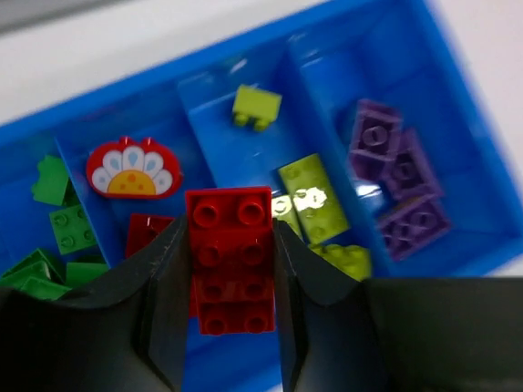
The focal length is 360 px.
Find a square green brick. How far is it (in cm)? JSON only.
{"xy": [323, 219], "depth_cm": 27.0}
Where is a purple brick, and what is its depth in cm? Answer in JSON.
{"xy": [420, 221], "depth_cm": 27.2}
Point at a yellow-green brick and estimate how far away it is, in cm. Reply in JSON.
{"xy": [282, 207], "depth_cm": 26.8}
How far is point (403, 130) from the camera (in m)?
0.280
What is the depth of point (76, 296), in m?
0.070
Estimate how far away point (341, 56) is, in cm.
30.2
